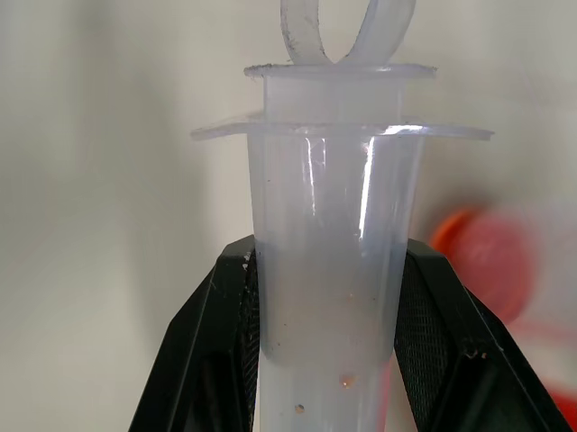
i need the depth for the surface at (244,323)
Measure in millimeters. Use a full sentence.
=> From where the picture was taken, the surface at (244,323) is about 70 millimeters away.
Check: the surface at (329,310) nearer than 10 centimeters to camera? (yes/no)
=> Yes
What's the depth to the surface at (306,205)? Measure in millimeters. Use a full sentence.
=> The range from the camera to the surface at (306,205) is 74 millimeters.
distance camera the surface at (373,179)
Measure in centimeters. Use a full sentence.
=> The estimated depth of the surface at (373,179) from the camera is 7.2 centimeters.
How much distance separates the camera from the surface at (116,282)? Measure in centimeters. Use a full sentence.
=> The distance between the lens and the surface at (116,282) is 15.7 centimeters.
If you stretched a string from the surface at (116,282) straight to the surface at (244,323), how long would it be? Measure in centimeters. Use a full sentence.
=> The distance from the surface at (116,282) to the surface at (244,323) is 11.1 centimeters.
